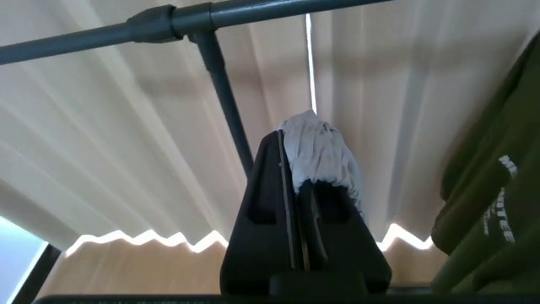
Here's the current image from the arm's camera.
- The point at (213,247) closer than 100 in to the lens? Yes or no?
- yes
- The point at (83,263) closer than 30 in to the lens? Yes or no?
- no
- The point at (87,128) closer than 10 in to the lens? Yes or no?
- no
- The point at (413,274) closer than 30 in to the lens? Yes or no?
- no
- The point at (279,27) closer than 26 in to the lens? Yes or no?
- yes
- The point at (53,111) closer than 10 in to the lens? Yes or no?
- no
